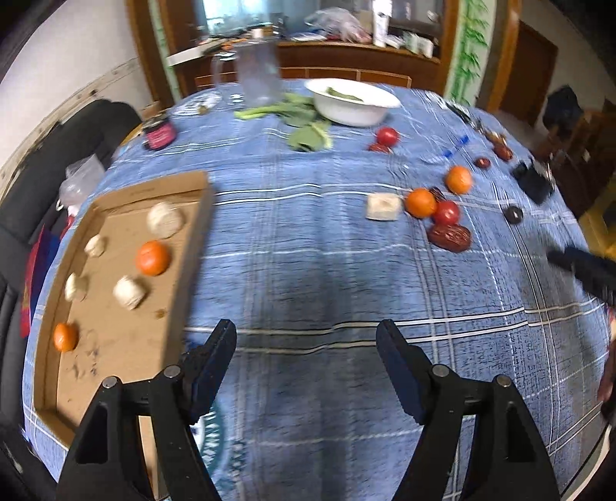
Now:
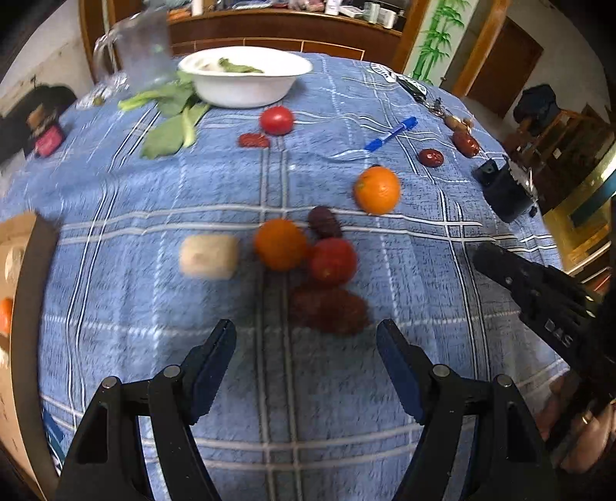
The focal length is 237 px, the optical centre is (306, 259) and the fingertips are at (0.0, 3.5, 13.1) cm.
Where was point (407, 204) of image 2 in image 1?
[474, 190]
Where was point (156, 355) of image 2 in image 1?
[352, 265]
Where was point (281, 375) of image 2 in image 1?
[432, 274]
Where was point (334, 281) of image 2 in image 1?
[452, 222]
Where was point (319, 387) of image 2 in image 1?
[453, 281]
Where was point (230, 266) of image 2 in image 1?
[399, 210]
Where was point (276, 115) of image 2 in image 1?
[387, 134]
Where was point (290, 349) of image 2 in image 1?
[434, 260]
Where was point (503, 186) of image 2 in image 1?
[532, 180]
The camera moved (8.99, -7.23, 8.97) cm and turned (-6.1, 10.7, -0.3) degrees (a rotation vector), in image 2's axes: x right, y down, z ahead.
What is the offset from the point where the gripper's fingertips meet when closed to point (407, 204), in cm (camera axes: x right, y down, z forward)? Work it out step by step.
In image 1: (474, 190)
Lens distortion: too large to triangulate
Estimated depth ≈ 18.8 cm
Right of the camera ≈ 8.7 cm
Down from the camera ≈ -4.8 cm
From the fingertips = (right, down, depth) − fingertips = (8.7, -4.8, 18.8) − (0.0, 3.5, 13.1) = (8.7, -8.3, 5.7) cm
Between the fingers? no
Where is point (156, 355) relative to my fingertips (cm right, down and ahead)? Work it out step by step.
In image 1: (352, 265)
Lens distortion: too large to triangulate
Estimated depth ≈ 11.1 cm
Right of the camera ≈ -8.9 cm
Down from the camera ≈ 5.7 cm
From the fingertips = (right, down, depth) − fingertips = (-8.9, 5.7, 11.1) − (0.0, 3.5, 13.1) = (-8.9, 2.2, -2.0) cm
Between the fingers? no
